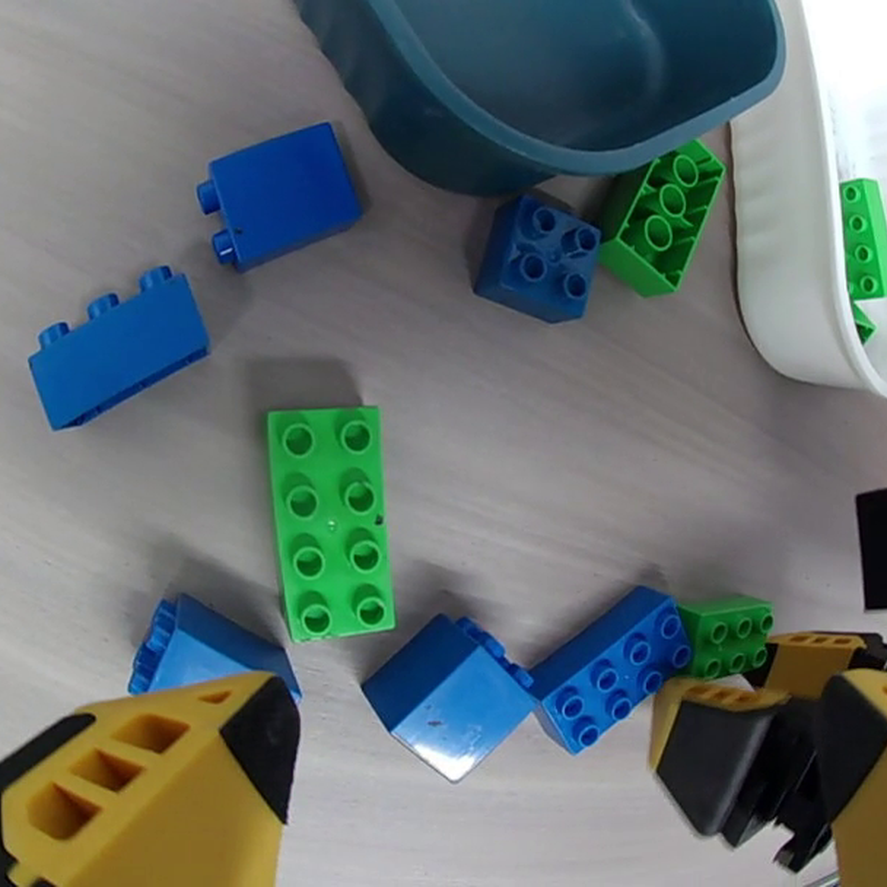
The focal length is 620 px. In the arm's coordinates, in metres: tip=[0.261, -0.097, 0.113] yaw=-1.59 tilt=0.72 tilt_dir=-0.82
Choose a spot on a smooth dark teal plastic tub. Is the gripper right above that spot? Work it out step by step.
Smooth dark teal plastic tub: pixel (531, 113)
Spot straight below the gripper: (379, 607)
Gap right in the image ≈ 0.059 m
Gap up in the image ≈ 0.165 m
Image right, in the arm's axes = (cos(yaw), sin(yaw)) = (cos(-1.59), sin(-1.59)) = (-0.019, -1.000)
Image up, in the arm's axes = (-sin(yaw), cos(yaw)) = (1.000, -0.019)
Move = gap right × image right + gap up × image up = 0.059 × (-0.019, -1.000) + 0.165 × (1.000, -0.019) = (0.164, -0.062) m
Goal = tip + move = (0.261, -0.097) + (0.164, -0.062) = (0.425, -0.159) m
Length of the move = √(0.164² + (-0.062)²) = 0.175 m
Lined up (within 0.02 m)? 0.175 ≥ 0.02, so no
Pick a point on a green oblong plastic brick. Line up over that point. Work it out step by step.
Green oblong plastic brick: pixel (326, 451)
Spot straight below the gripper: (379, 607)
Gap right in the image ≈ -0.013 m
Gap up in the image ≈ 0.043 m
Image right, in the arm's axes = (cos(yaw), sin(yaw)) = (cos(-1.59), sin(-1.59)) = (-0.019, -1.000)
Image up, in the arm's axes = (-sin(yaw), cos(yaw)) = (1.000, -0.019)
Move = gap right × image right + gap up × image up = -0.013 × (-0.019, -1.000) + 0.043 × (1.000, -0.019) = (0.043, 0.012) m
Goal = tip + move = (0.261, -0.097) + (0.043, 0.012) = (0.304, -0.085) m
Length of the move = √(0.043² + 0.012²) = 0.045 m
Lined up before moving (within 0.02 m)? 0.045 ≥ 0.02, so no
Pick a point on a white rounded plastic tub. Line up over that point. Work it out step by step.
White rounded plastic tub: pixel (855, 108)
Spot straight below the gripper: (379, 607)
Gap right in the image ≈ 0.296 m
Gap up in the image ≈ 0.260 m
Image right, in the arm's axes = (cos(yaw), sin(yaw)) = (cos(-1.59), sin(-1.59)) = (-0.019, -1.000)
Image up, in the arm's axes = (-sin(yaw), cos(yaw)) = (1.000, -0.019)
Move = gap right × image right + gap up × image up = 0.296 × (-0.019, -1.000) + 0.260 × (1.000, -0.019) = (0.254, -0.301) m
Goal = tip + move = (0.261, -0.097) + (0.254, -0.301) = (0.515, -0.398) m
Length of the move = √(0.254² + (-0.301)²) = 0.394 m
Lined up before moving (within 0.02 m)? 0.394 ≥ 0.02, so no
